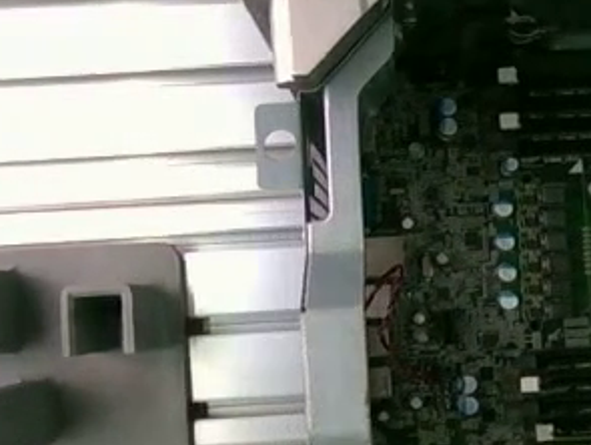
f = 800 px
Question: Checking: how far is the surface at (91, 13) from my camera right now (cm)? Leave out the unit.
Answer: 40.6

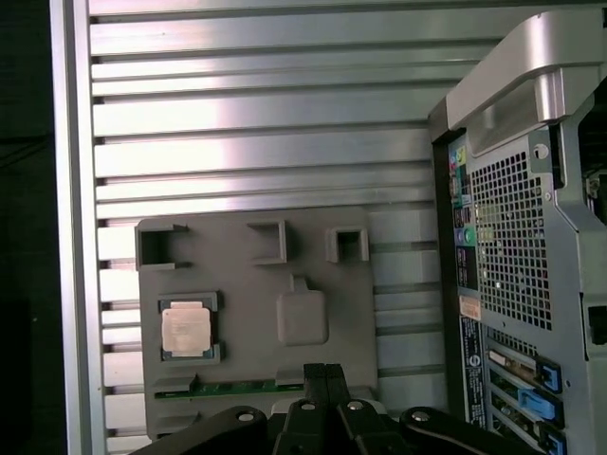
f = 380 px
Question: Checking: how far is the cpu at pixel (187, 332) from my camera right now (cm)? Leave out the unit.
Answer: 33.5

